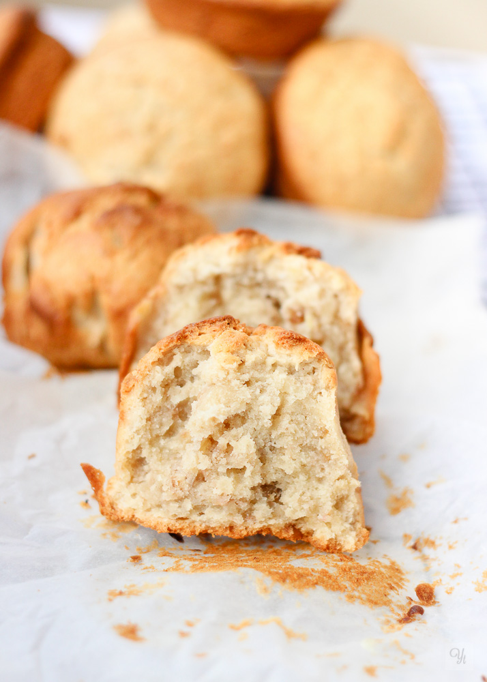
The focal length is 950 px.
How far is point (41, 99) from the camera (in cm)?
37.0
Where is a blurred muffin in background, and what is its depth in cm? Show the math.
Position in the image: (163, 119)
Opposite edges: (56, 95), (267, 142)
Apparent size = √((267 − 56)² + (142 − 95)²) = 216 px
True size ≈ 7.9 cm
Distance = focal length × true size / apparent size = 950 × 7.9 / 216 = 34.7 cm
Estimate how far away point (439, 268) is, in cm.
33.7
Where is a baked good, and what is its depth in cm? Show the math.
Position in the image: (235, 439)
Opposite edges: (121, 404), (356, 476)
Apparent size = √((356 − 121)² + (476 − 404)²) = 246 px
True size ≈ 5.6 cm
Distance = focal length × true size / apparent size = 950 × 5.6 / 246 = 21.6 cm
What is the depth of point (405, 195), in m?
0.357
